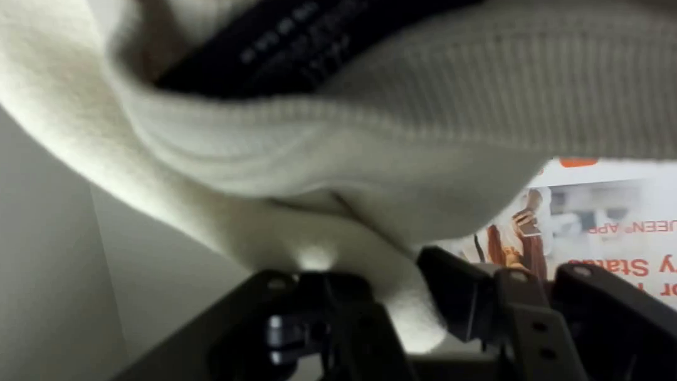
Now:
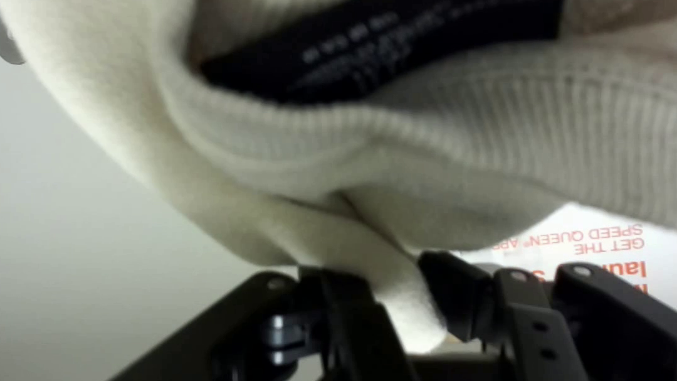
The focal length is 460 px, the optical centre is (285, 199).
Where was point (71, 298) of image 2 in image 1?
[193, 251]
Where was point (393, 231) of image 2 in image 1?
moved
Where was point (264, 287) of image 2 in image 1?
on the gripper
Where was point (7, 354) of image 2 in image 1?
[143, 294]
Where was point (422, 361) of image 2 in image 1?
on the gripper
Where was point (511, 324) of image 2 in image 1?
on the gripper
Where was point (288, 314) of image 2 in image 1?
on the gripper
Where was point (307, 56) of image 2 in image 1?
moved
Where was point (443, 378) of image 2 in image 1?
on the gripper
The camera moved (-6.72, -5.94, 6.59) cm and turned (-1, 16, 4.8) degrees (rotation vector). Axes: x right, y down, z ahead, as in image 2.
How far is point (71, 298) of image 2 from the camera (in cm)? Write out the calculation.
Same point in image 1: (193, 251)
Lens distortion: small
With the camera's turn undone = (193, 251) rotated by (1, -16, -4.8) degrees = (53, 262)
Disparity in y = 262 - 298 = -36 px
Pixels from centre = 262 - 199 = 63 px
Depth = (focal length * move down - pixels from centre * move ahead) / disparity = (460 * (-5.94) - 63 * 6.59) / (-36) = (-2732.4 - 415.17) / (-36) = -3147.57 / (-36) = 87.4 cm
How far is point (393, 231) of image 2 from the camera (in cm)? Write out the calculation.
Same point in image 1: it moved, so can't triangulate
Estimated depth: about 13.1 cm
